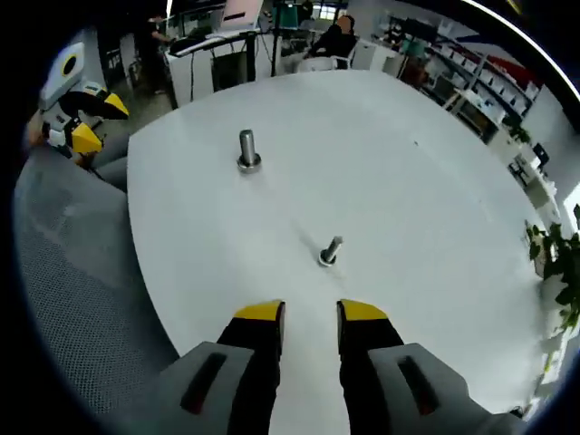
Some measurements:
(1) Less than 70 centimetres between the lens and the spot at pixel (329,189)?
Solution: yep
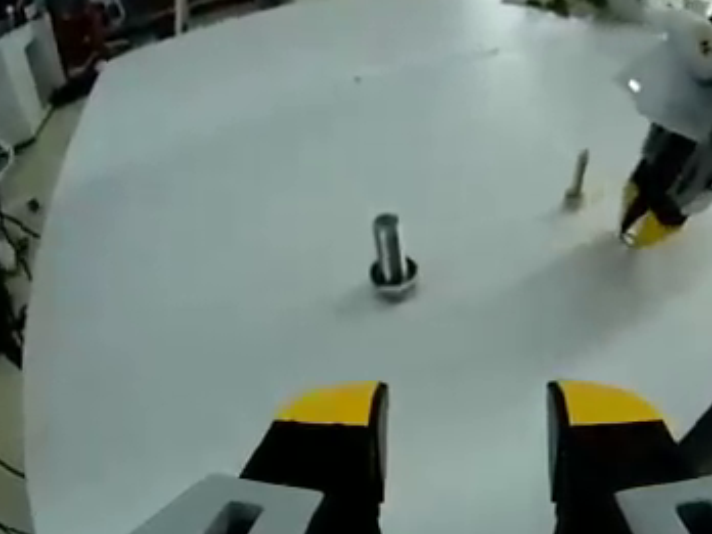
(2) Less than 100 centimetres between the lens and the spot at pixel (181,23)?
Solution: nope
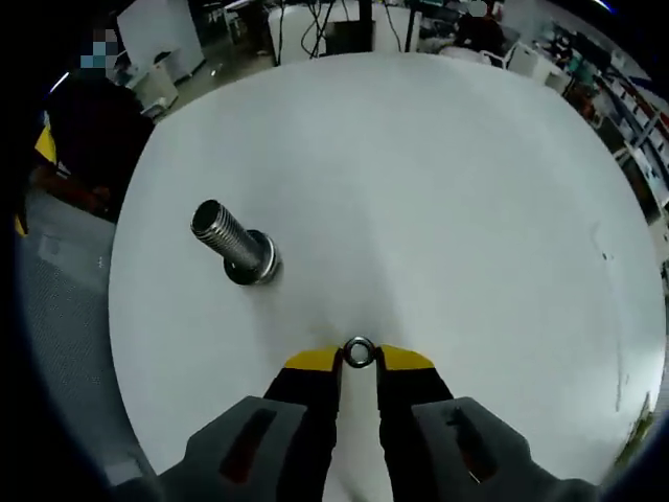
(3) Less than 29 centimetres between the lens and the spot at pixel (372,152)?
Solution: yep
